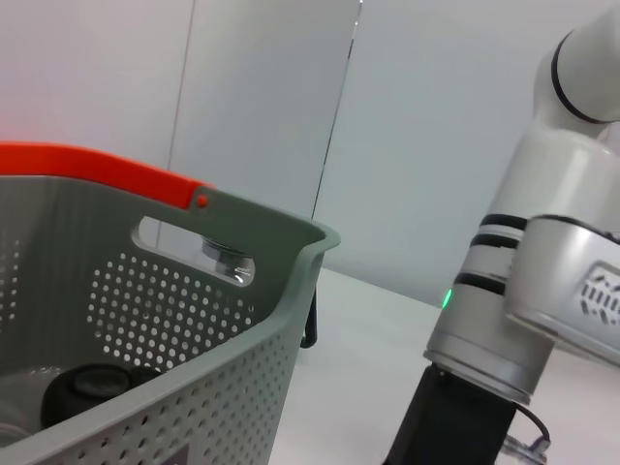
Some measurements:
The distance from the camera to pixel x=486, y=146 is 88.2 cm.
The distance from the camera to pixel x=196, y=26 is 59.4 cm.
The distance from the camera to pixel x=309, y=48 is 80.9 cm.
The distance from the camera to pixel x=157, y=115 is 58.5 cm.
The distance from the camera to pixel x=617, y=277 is 31.9 cm.
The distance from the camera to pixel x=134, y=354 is 47.4 cm.
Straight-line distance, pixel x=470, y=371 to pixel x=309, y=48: 57.4 cm.
